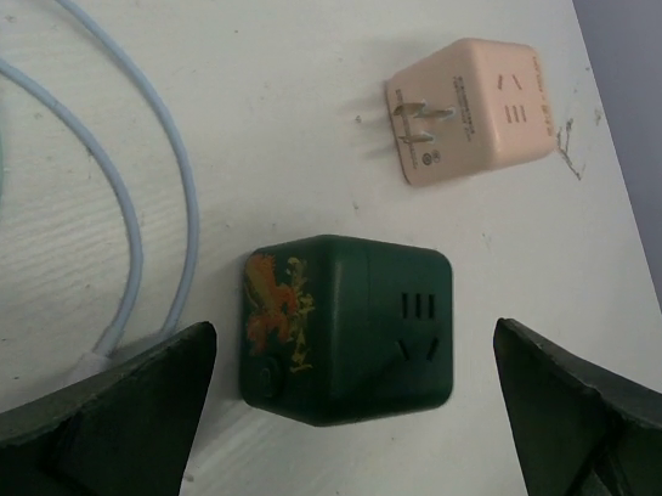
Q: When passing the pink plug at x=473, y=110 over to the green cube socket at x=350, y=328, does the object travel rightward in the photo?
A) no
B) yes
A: A) no
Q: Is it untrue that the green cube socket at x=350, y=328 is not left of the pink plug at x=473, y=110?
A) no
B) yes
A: B) yes
